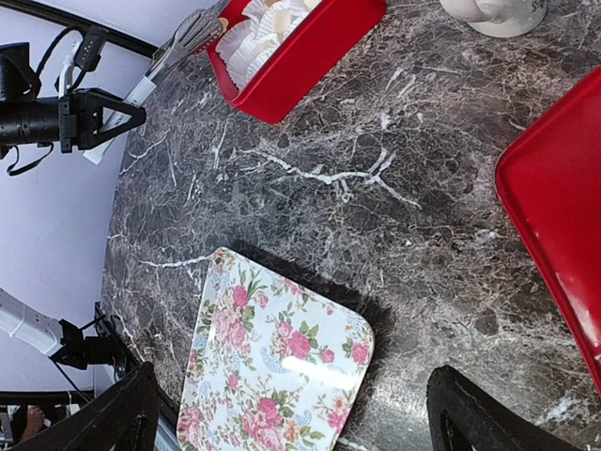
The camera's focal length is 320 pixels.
- Report the horizontal and vertical correction that brings the gripper in line with the red box at (336, 23). Tell me briefly.
- I'd say 0.039 m to the right and 0.143 m up.
- What forward advance puts the fingertips level with the floral tray at (280, 354)? Tell me briefly.
- 0.139 m forward.
- Report the distance the red box at (336, 23) lies ahead of the fingertips along the gripper's heading. Tell me briefly.
- 0.240 m forward.
- Along the gripper's pointing direction, would the mug at (514, 18) lie beyond a 0.09 m advance? (Y/N)
- Y.
- Please say if the mug at (514, 18) is on the left or right of the tool. Tell me briefly.
- Right.
